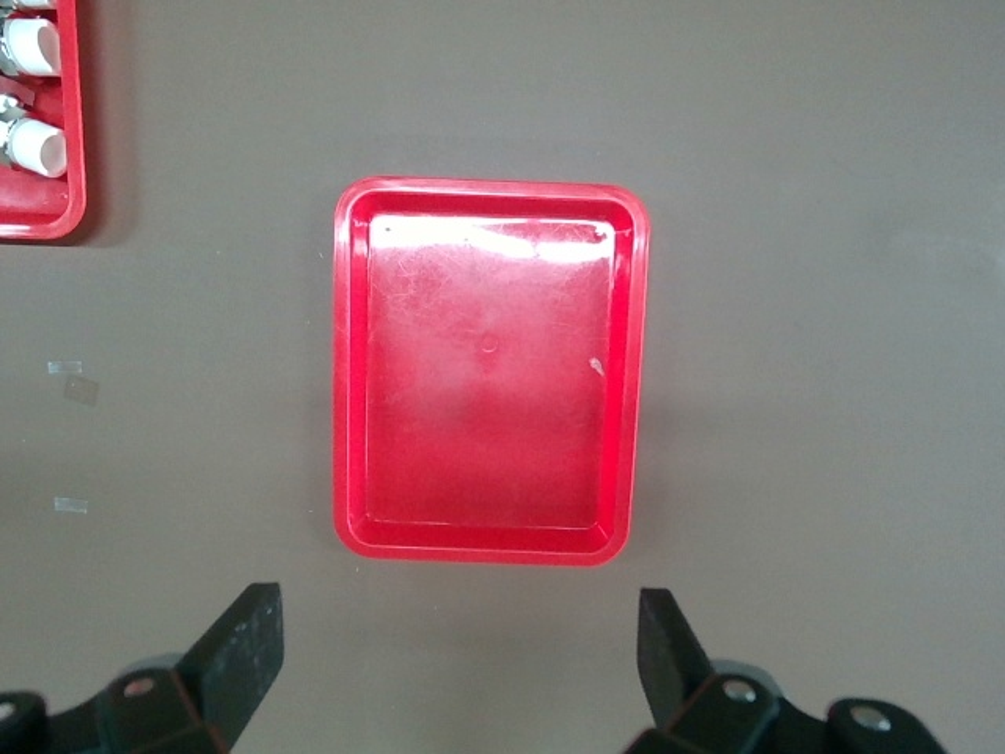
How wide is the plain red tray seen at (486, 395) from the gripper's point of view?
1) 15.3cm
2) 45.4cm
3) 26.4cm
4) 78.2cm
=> 3
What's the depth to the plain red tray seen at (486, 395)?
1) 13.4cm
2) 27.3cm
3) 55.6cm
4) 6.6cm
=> 3
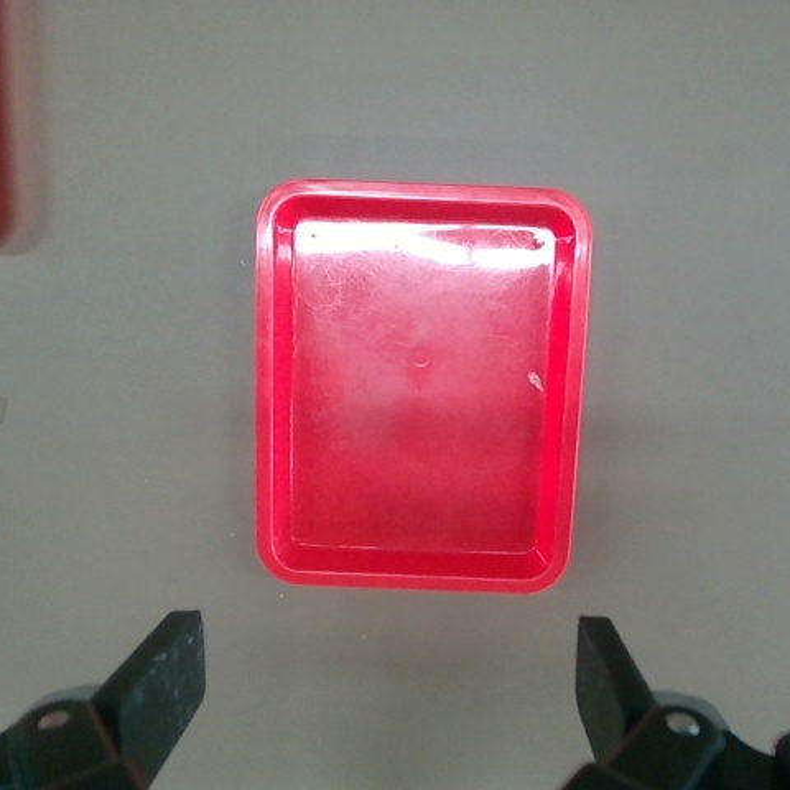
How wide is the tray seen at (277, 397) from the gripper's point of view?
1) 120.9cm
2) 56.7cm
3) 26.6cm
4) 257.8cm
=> 3
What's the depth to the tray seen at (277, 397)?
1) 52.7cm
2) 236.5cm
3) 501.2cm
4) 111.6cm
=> 1
